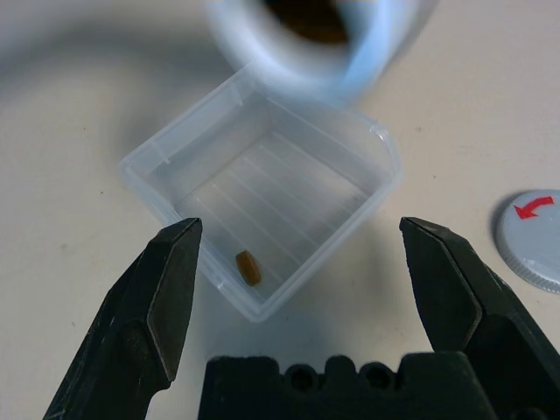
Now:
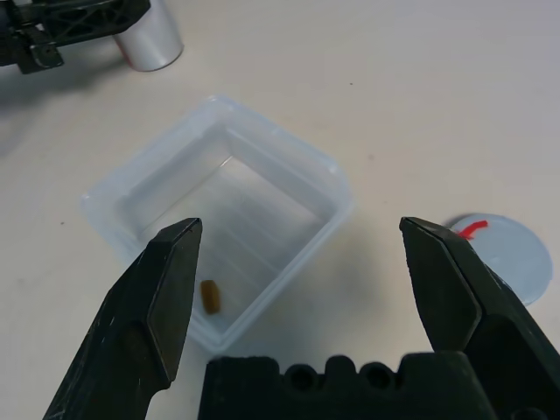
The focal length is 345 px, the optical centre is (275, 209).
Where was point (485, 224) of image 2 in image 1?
[550, 201]
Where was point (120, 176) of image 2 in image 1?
[159, 145]
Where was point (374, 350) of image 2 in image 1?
[418, 330]
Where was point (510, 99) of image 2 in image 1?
out of view
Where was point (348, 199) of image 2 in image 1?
[394, 172]
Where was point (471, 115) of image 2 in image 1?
[537, 82]
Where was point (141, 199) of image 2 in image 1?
[180, 168]
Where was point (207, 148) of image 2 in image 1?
[246, 117]
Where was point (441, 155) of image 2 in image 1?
[500, 126]
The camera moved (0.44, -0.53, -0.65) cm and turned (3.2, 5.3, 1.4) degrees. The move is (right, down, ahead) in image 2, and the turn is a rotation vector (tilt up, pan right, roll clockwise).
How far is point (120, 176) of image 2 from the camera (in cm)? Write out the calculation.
Match in image 1: (159, 145)
Lens distortion: small
With the camera's turn undone = (159, 145) rotated by (-3.2, -5.3, -1.4) degrees = (122, 166)
Shift in y = 166 - 176 = -10 px
Pixels from centre = 166 - 209 = -43 px
Depth = (focal length * move down - pixels from centre * move ahead) / shift = (345 * (-0.53) - (-43) * (-0.65)) / (-10) = (-182.85 - 27.95) / (-10) = -210.8 / (-10) = 21.1 cm
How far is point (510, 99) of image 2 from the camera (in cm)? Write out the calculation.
Match in image 1: out of view, so can't triangulate
Depth by eye ~ 23.0 cm
